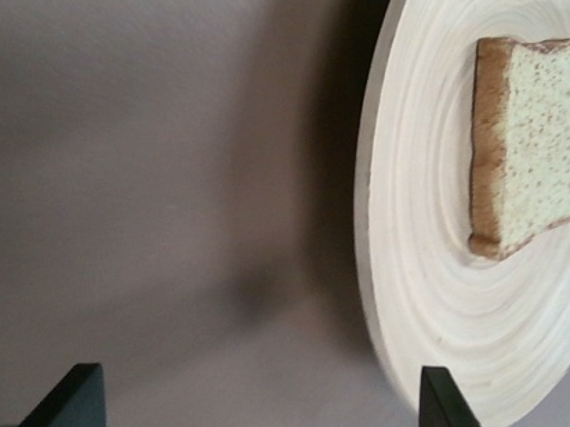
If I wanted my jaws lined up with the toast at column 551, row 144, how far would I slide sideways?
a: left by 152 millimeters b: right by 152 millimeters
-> b
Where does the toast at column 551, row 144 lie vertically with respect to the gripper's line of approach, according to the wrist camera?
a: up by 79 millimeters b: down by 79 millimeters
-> a
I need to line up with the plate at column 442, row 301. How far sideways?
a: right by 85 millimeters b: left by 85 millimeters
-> a
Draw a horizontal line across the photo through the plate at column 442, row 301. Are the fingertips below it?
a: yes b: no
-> a
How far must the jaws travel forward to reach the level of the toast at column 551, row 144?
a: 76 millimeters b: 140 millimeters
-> b
